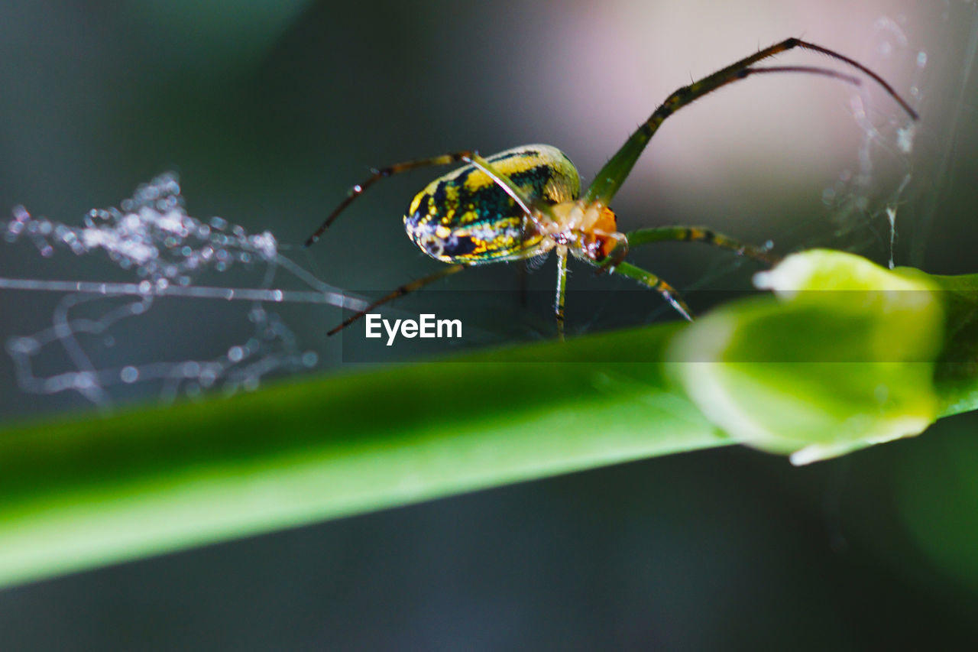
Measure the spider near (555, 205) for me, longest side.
0.020 m

